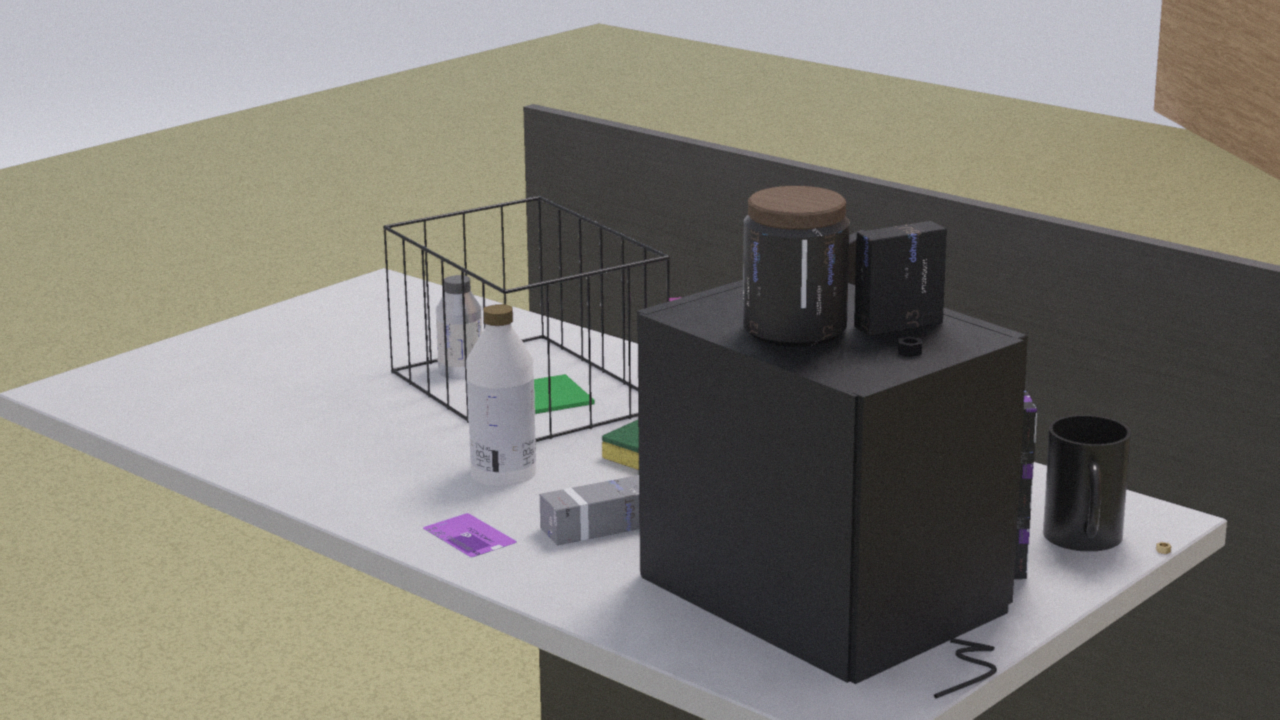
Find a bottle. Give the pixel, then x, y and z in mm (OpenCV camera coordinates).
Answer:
(501,403), at (-138, 43, 2203)

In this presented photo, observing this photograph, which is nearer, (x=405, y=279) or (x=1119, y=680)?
(x=405, y=279)

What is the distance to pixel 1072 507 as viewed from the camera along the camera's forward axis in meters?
2.07

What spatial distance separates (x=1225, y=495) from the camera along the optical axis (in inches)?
96.95

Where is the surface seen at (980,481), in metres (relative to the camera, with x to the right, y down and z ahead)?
(0.291, 0.104, 1.885)

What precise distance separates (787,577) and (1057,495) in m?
0.34

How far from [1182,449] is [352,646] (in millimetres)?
1705

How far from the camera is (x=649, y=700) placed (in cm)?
320.2

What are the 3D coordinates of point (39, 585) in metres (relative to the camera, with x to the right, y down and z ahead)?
(-1.078, 0.405, 3.957)

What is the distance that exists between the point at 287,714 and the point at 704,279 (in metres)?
1.12

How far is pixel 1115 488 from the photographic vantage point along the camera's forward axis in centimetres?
206.3

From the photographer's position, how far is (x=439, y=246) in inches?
228.35

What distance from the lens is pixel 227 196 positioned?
20.515ft

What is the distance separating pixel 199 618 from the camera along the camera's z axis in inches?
150.85

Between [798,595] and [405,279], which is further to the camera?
[405,279]

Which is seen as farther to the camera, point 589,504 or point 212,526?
point 212,526

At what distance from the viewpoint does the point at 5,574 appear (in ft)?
13.12

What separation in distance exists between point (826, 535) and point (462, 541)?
0.43 meters
